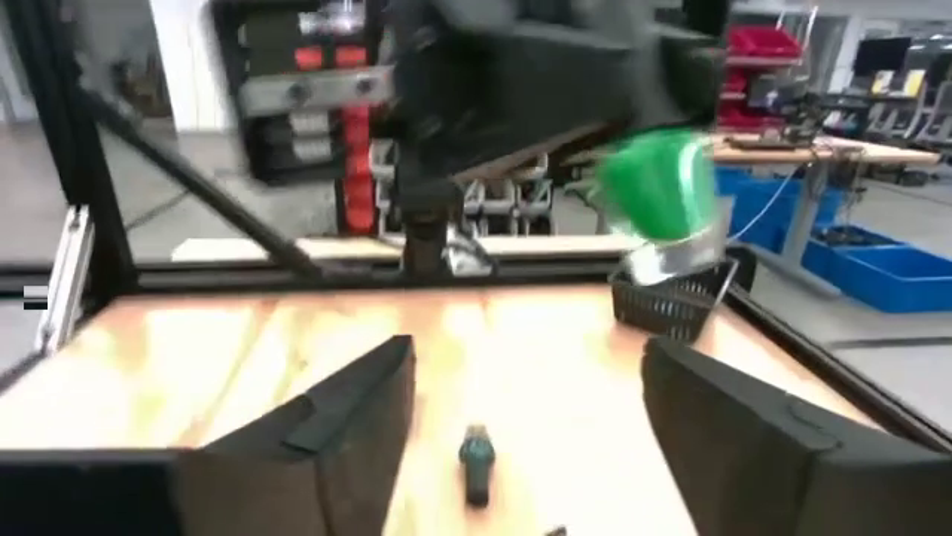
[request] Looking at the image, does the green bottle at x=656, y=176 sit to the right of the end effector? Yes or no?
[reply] Yes.
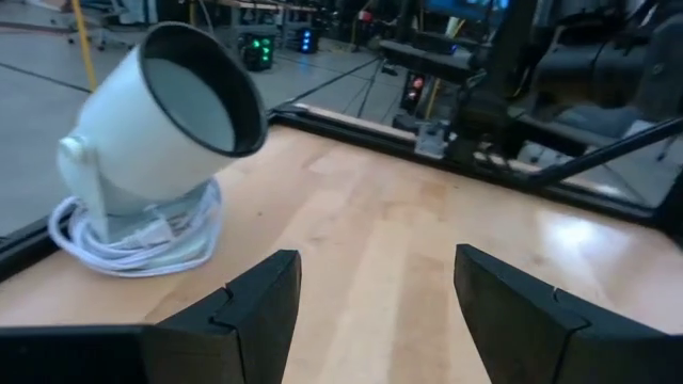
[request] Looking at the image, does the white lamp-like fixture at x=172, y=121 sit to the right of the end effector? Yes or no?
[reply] No.
